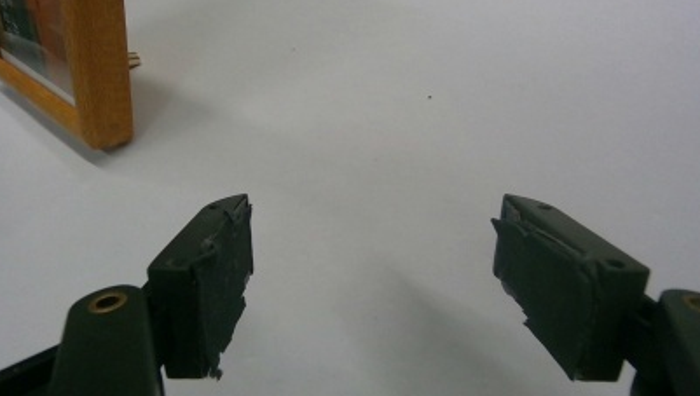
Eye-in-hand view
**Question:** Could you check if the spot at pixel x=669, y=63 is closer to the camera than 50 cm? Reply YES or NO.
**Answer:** YES

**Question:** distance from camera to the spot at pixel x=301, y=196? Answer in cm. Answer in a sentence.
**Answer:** From the viewpoint of this photo, the spot at pixel x=301, y=196 is 16.2 cm away.

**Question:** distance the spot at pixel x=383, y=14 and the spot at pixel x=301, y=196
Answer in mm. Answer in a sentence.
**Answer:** Measured point to point, the spot at pixel x=383, y=14 and the spot at pixel x=301, y=196 are 153 mm apart.

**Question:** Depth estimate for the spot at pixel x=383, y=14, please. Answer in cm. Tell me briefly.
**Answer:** The spot at pixel x=383, y=14 sits 24.8 cm from the camera.

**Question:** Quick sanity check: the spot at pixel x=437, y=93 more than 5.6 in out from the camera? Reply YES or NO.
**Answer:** YES

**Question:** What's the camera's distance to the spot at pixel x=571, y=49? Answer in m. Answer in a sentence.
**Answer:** In camera coordinates, the spot at pixel x=571, y=49 has a depth of 0.209 m.

